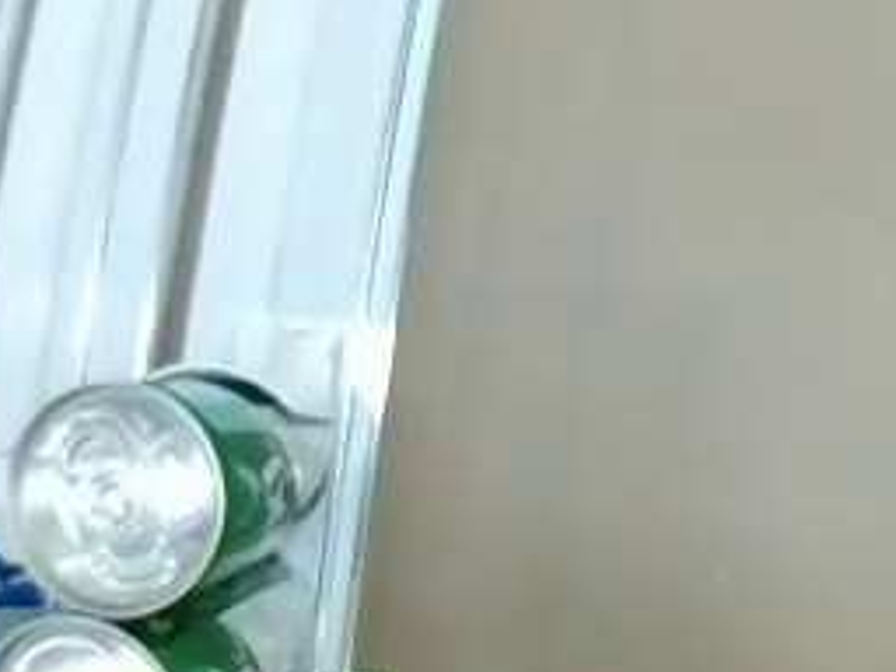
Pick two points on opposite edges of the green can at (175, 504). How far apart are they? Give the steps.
True size ≈ 4.6 cm
Opposite edges: (152, 378), (191, 592)
Size in pixels = √((191 − 152)² + (592 − 378)²) = 218 px
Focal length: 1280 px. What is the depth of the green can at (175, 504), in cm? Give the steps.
Distance from the camera = focal length × true size ÷ size in pixels = 1280 × 4.6 ÷ 218 = 27.0 cm
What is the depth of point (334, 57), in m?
0.39
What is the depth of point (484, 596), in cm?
40.3
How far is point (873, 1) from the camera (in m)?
0.40
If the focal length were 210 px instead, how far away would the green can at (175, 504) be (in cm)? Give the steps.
Distance from the camera = focal length × true size ÷ size in pixels = 210 × 4.6 ÷ 218 = 4.4 cm
